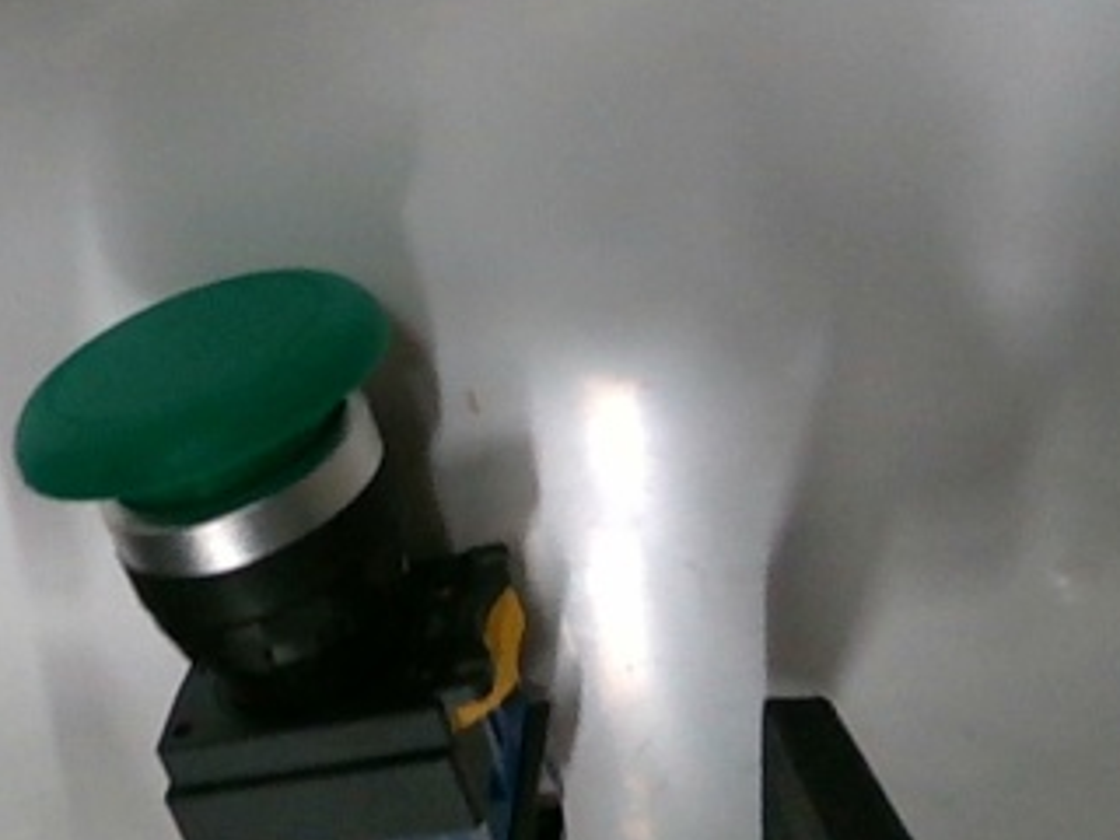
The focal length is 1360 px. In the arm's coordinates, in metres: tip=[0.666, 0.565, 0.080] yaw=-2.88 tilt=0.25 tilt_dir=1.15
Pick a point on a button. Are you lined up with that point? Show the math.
Button: pixel (243, 442)
Spot straight below the gripper: (363, 729)
Gap right in the image ~ -0.004 m
Gap up in the image ~ 0.051 m
Image right, in the arm's axes = (cos(yaw), sin(yaw)) = (cos(-2.88), sin(-2.88)) = (-0.966, -0.259)
Image up, in the arm's axes = (-sin(yaw), cos(yaw)) = (0.259, -0.966)
Move = gap right * image right + gap up * image up = -0.004 * (-0.966, -0.259) + 0.051 * (0.259, -0.966) = (0.017, -0.048) m
New position = tip + move = (0.666, 0.565) + (0.017, -0.048) = (0.683, 0.517) m
Distance to move = sqrt(0.017**2 + (-0.048)**2) = 0.051 m
Lined up (within 0.02 m)? 0.051 >= 0.02, so no
